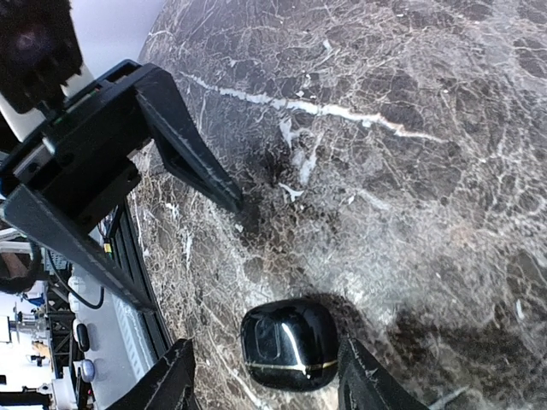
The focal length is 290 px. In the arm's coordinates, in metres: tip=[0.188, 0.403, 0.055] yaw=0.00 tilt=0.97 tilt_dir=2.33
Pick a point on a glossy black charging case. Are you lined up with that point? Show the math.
Glossy black charging case: pixel (289, 337)
Where the gripper would land if it went straight down: (306, 341)
Error right in the picture ≈ -0.008 m
Error up in the picture ≈ 0.001 m
Picture right, in the arm's axes = (cos(yaw), sin(yaw)) = (cos(0.00), sin(0.00)) = (1.000, 0.000)
Picture up, in the arm's axes = (-sin(yaw), cos(yaw)) = (0.000, 1.000)
Move = error right · picture right + error up · picture up = -0.008 · (1.000, 0.000) + 0.001 · (0.000, 1.000) = (-0.008, 0.001) m
New position = tip + move = (0.188, 0.403) + (-0.008, 0.001) = (0.180, 0.404) m
Length of the move = √((-0.008)² + 0.001²) = 0.008 m
Lined up (within 0.02 m)? 0.008 < 0.02, so yes
